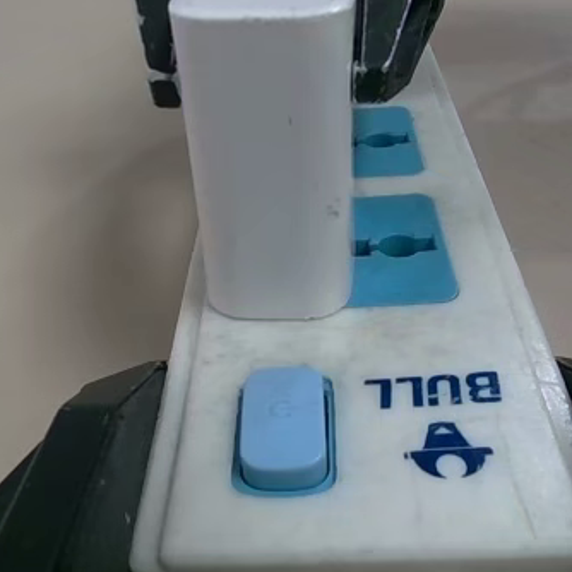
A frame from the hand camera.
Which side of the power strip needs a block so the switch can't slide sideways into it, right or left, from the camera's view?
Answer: Left.
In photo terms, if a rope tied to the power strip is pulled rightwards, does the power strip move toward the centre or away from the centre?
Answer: Away from the centre.
